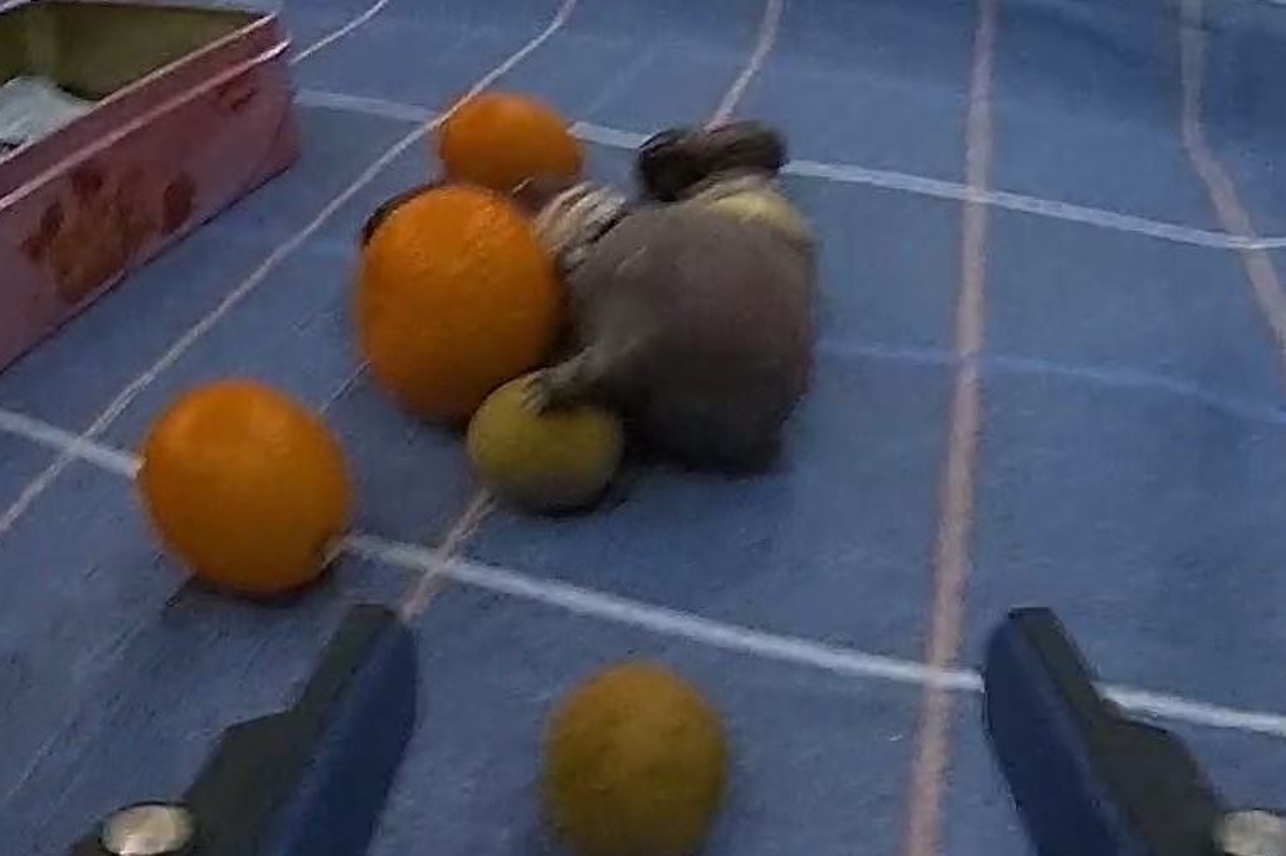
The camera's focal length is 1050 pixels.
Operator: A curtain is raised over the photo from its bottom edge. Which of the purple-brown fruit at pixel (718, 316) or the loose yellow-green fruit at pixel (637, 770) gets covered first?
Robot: The loose yellow-green fruit.
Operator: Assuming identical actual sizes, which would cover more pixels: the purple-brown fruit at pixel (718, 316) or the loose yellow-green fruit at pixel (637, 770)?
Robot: The loose yellow-green fruit.
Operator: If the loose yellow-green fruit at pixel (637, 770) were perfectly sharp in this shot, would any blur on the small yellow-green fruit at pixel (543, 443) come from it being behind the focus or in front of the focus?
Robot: Behind the focus.
